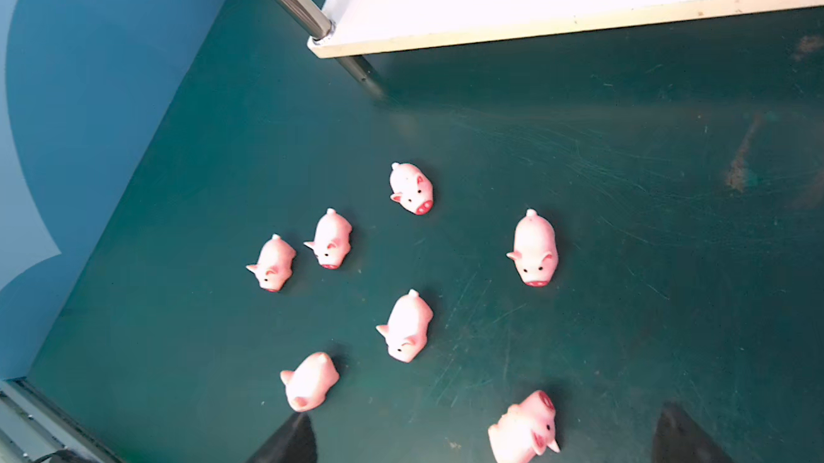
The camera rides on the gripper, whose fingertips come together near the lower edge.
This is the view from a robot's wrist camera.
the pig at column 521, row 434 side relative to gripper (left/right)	right
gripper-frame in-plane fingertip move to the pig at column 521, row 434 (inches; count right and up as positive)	1.3, -5.9
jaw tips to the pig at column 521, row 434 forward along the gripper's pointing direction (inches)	4.1
